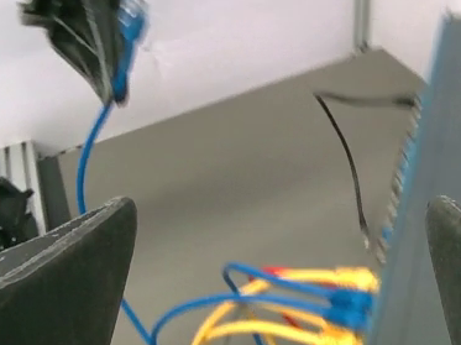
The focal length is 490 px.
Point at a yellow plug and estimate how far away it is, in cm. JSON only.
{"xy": [362, 280], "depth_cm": 32.0}
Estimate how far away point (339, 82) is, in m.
1.00
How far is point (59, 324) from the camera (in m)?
0.10
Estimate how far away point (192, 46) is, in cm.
95.2
